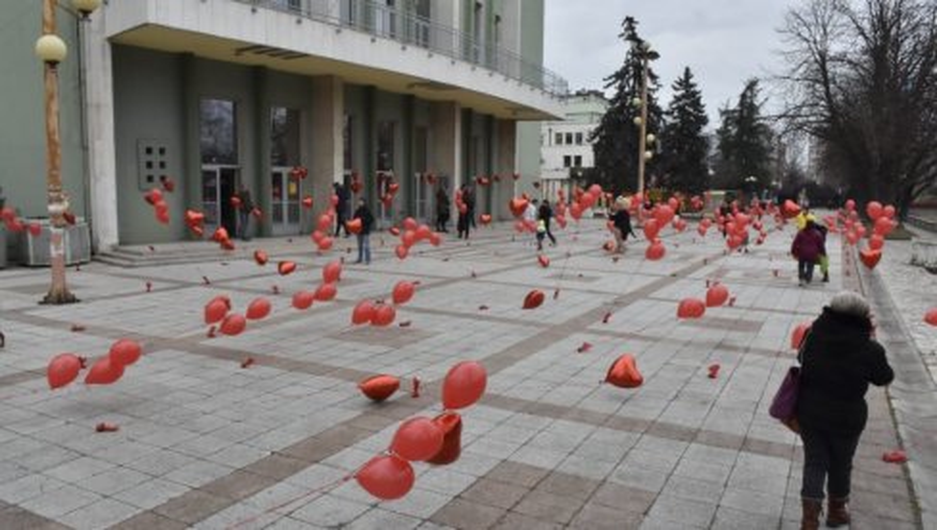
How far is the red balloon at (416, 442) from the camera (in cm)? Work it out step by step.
Endpoints: (391, 439), (443, 439)
Actual size ≈ 29.2 cm
Size in pixels = 443 - 391 = 52 px
Focal length ≈ 750 px
Distance from the camera = focal length × actual size / size in pixels = 750 × 29.2 / 52 = 421.2 cm
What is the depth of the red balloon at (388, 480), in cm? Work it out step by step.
Endpoints: (354, 477), (415, 477)
Actual size ≈ 33.7 cm
Size in pixels = 415 - 354 = 61 px
Distance from the camera = focal length × actual size / size in pixels = 750 × 33.7 / 61 = 414.3 cm
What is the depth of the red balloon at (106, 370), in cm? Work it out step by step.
Endpoints: (88, 370), (124, 370)
Actual size ≈ 33.9 cm
Size in pixels = 124 - 88 = 36 px
Distance from the camera = focal length × actual size / size in pixels = 750 × 33.9 / 36 = 706.2 cm
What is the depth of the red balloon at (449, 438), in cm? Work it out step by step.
Endpoints: (452, 411), (442, 465)
Actual size ≈ 36.4 cm
Size in pixels = √((452 - 442)² + (465 - 411)²) = 55 px
Distance from the camera = focal length × actual size / size in pixels = 750 × 36.4 / 55 = 496.4 cm
